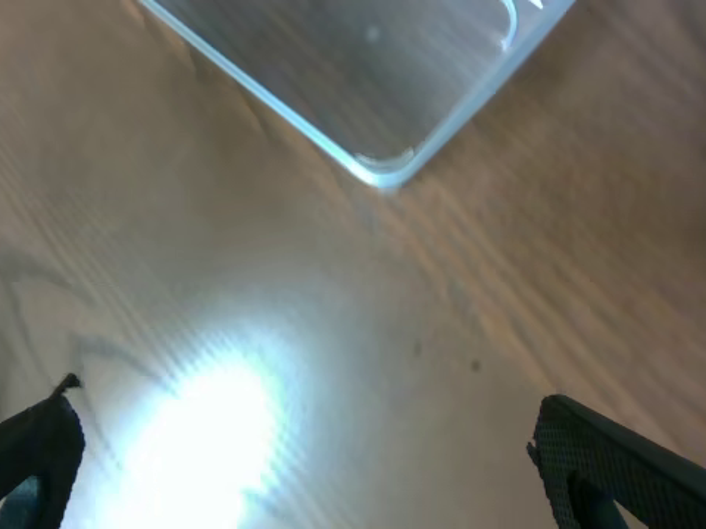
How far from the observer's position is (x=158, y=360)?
13.47 inches

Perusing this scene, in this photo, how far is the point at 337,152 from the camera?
0.334 metres

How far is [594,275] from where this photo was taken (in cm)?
31.6

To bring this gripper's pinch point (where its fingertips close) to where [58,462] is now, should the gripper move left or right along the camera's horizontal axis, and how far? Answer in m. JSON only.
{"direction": "left", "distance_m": 0.044}

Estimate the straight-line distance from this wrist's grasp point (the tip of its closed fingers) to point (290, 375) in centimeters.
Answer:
24.4

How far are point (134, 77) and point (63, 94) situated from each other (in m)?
0.063

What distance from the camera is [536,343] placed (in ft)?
1.041

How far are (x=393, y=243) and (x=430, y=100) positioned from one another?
0.328 ft

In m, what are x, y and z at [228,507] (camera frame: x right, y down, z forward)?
(-0.089, 0.174, 0.333)

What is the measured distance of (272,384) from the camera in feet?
1.092

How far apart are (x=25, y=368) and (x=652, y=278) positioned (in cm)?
45.1

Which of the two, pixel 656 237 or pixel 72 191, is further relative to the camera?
pixel 72 191

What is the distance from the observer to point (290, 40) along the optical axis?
341 millimetres

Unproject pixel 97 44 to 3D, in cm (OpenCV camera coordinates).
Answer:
(-20.3, -17.5, 35.7)

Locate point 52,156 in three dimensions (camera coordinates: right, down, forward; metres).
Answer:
(-0.241, -0.087, 0.358)

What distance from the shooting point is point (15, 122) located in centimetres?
36.2

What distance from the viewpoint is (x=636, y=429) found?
0.310m

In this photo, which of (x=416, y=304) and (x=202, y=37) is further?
(x=202, y=37)

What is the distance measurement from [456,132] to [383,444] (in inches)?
8.45

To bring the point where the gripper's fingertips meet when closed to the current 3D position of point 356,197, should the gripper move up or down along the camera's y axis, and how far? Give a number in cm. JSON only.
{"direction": "up", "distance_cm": 8.1}

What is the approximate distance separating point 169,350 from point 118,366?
4.5cm

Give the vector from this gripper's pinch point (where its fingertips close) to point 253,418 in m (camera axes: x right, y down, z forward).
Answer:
(-0.061, 0.075, 0.239)

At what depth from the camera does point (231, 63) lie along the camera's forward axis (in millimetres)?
344

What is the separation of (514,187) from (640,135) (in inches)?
3.19
